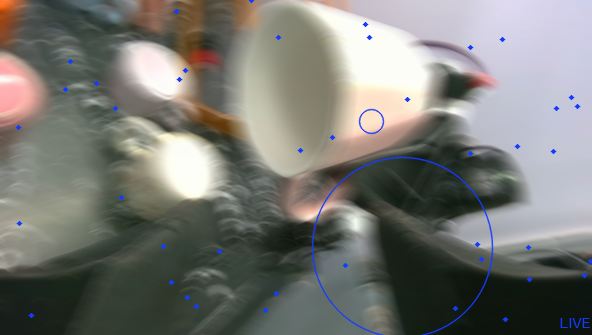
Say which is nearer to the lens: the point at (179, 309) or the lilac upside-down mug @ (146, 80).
the point at (179, 309)
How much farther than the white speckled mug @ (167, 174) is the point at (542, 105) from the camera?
about 23.9 centimeters
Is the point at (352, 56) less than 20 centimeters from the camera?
yes
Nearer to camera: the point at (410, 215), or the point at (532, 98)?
the point at (410, 215)
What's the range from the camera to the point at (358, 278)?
about 87.3 centimeters
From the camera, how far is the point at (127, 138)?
about 47.5 centimeters
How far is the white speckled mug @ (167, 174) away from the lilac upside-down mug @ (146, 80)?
about 15.8 centimeters
